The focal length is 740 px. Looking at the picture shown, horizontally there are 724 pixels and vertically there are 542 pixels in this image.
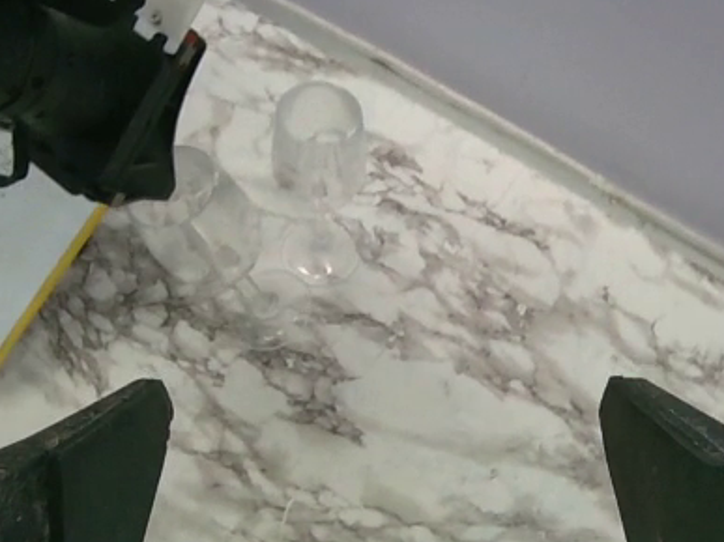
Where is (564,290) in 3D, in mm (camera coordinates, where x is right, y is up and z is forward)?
(182, -18, 651)

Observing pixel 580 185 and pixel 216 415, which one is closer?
pixel 216 415

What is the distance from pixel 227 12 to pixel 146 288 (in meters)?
0.347

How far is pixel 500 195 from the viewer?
2.308ft

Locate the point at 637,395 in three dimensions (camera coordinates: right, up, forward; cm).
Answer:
(4.8, -2.2, 12.5)

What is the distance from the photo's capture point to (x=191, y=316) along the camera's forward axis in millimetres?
623

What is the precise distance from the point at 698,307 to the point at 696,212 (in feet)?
0.326

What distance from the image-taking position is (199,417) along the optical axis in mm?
578

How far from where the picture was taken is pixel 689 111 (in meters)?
0.615

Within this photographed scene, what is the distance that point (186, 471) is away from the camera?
0.556 metres

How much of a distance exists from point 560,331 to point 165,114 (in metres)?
0.385

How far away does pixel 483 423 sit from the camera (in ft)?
1.912

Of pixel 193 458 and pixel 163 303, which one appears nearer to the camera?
pixel 193 458

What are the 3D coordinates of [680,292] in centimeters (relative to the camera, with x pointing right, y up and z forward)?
(29.2, -2.0, 65.5)

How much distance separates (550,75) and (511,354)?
0.266m

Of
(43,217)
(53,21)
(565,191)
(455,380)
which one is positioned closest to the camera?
(53,21)

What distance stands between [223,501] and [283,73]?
0.436 m

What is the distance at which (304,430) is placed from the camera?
1.888 ft

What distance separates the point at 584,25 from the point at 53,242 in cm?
45.7

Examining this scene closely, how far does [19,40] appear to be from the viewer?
29.8cm

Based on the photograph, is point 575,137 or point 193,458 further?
point 575,137

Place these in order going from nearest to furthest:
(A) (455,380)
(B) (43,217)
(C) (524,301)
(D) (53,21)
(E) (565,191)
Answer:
(D) (53,21)
(B) (43,217)
(A) (455,380)
(C) (524,301)
(E) (565,191)

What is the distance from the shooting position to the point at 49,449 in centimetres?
10.5
